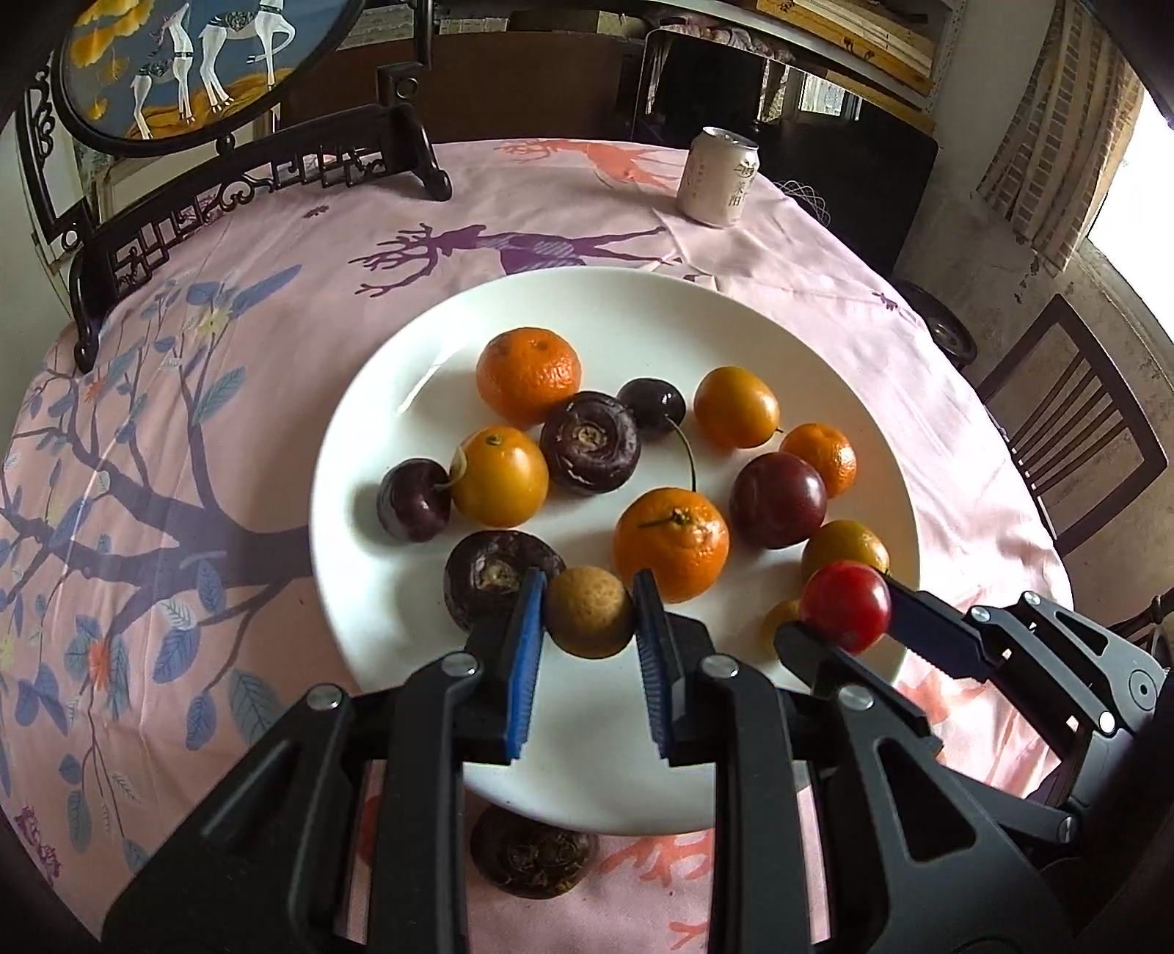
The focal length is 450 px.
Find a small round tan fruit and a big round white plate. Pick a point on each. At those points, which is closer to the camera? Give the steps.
Small round tan fruit: at (588, 612), depth ≈ 11.0 cm
Big round white plate: at (411, 367), depth ≈ 18.6 cm
Comparison: 11.0 < 18.6
Answer: small round tan fruit
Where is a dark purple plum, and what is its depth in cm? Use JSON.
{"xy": [778, 499], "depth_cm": 15.9}
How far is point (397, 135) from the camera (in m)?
0.320
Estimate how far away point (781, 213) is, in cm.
41.5
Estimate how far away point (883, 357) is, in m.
0.285
